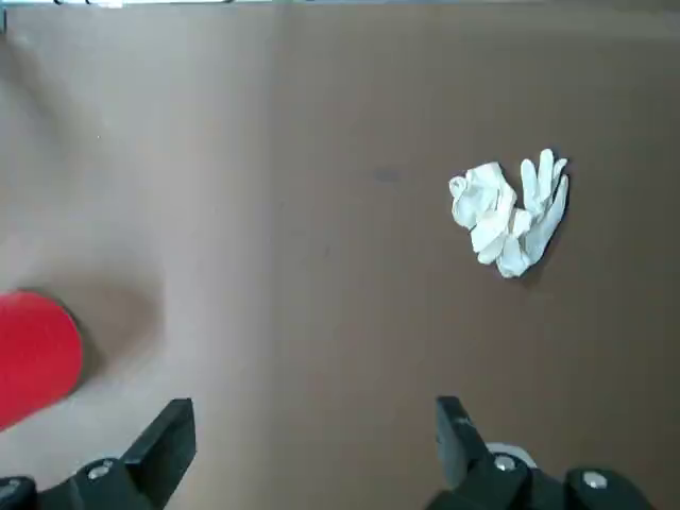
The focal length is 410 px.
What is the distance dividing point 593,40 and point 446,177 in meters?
0.29

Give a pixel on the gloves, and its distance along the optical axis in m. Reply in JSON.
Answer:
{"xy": [511, 214], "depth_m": 0.592}

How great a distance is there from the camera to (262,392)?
2.058 feet

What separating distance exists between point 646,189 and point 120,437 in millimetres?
883

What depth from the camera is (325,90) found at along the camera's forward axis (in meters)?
0.61

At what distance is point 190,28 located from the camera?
0.61 m

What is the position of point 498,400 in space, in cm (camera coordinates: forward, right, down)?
(62.0, 23.8, 21.7)

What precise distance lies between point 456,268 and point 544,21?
38.5 centimetres

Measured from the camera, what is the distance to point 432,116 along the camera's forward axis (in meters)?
0.61

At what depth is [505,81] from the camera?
605 mm

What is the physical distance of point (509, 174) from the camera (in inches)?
24.05

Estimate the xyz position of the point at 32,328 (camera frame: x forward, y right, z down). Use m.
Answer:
(0.544, -0.412, 0.096)

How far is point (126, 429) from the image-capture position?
63.4 cm

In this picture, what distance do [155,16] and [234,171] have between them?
0.26m

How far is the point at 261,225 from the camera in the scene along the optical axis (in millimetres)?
619
